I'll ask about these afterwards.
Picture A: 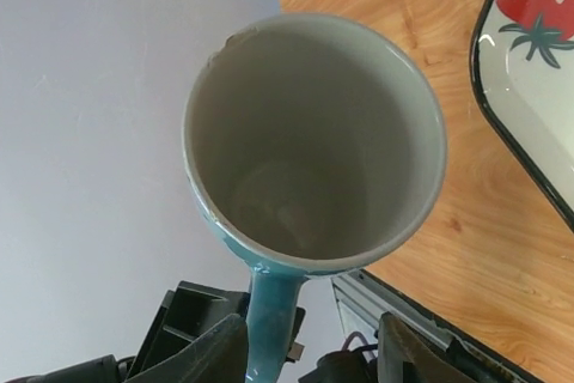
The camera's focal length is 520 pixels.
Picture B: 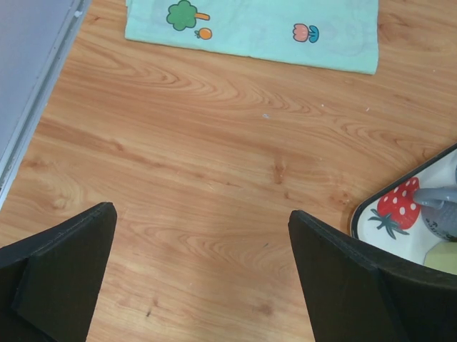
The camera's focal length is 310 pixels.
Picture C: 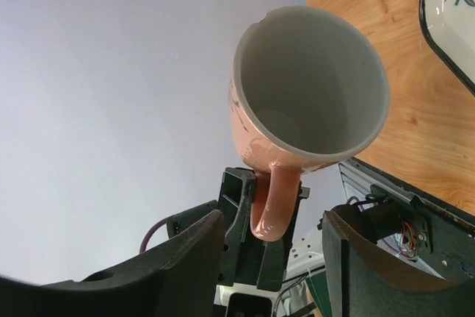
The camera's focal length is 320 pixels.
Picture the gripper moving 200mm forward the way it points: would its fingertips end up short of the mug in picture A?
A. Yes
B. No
B
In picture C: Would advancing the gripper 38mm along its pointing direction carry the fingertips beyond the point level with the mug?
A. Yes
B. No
B
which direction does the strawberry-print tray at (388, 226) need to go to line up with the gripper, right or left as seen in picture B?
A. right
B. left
B
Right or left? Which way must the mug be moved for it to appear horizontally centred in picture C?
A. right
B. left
B
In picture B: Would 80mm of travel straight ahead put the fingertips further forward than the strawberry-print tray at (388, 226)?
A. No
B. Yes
A
